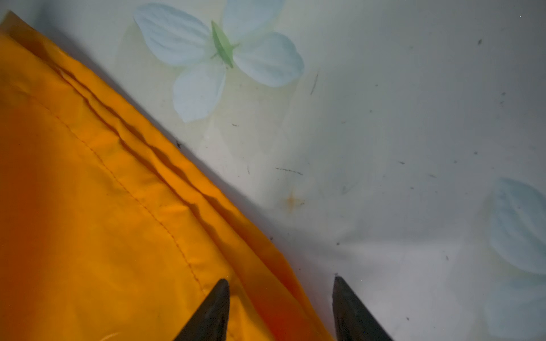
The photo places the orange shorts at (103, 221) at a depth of 12.4 centimeters.
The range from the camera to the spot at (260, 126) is 12.7 centimeters.
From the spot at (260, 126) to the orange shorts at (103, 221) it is 11.6 centimeters.
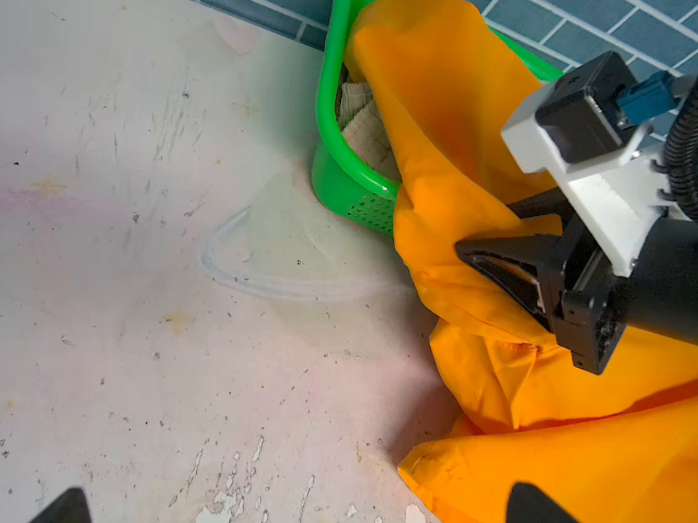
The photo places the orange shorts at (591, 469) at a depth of 31.0 centimeters.
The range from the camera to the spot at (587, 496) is 31.5 centimeters.
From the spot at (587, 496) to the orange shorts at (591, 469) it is 2.0 centimeters.
